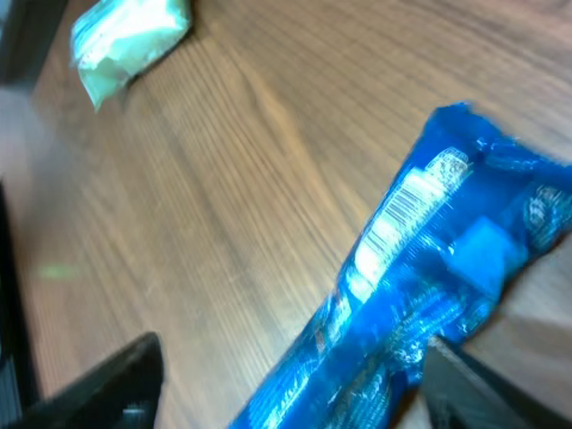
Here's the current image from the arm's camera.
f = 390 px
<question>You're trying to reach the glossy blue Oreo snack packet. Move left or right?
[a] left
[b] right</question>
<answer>b</answer>
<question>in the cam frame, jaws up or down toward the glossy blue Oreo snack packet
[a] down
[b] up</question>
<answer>b</answer>
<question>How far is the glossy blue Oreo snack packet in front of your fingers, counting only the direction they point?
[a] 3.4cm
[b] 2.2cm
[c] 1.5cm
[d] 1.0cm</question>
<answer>a</answer>
